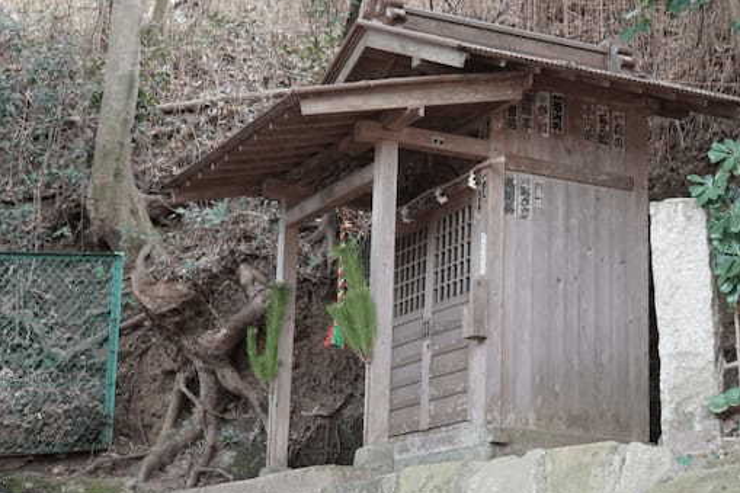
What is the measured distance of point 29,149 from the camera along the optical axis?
14771mm

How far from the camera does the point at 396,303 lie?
964 cm

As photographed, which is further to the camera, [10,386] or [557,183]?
[10,386]

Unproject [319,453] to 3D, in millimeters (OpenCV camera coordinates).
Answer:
(-512, 2076, 11563)

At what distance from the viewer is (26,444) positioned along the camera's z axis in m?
11.7

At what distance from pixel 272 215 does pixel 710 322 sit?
7.67 meters

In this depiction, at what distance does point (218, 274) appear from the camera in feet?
38.9

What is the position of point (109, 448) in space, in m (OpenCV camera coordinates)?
(-2.67, 2.07, 11.79)

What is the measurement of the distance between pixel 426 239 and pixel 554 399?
69.7 inches

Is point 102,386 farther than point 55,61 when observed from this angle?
No

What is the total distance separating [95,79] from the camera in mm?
15715

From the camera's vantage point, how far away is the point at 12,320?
12540 mm

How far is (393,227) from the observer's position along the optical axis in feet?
26.1

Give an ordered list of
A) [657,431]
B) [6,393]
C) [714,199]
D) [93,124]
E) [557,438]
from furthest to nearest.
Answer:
[93,124] → [6,393] → [657,431] → [557,438] → [714,199]

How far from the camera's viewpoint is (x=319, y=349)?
12098mm

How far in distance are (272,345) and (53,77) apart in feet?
24.5

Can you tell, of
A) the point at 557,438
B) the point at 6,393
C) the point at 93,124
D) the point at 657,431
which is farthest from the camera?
the point at 93,124

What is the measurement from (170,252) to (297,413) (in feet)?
8.18

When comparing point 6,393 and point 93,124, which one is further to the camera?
point 93,124

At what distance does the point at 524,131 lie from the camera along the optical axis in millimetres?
8496

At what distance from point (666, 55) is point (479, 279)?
495cm

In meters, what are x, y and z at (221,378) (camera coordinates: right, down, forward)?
(-1.52, 1.35, 11.74)

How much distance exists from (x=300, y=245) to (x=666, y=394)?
7.29m
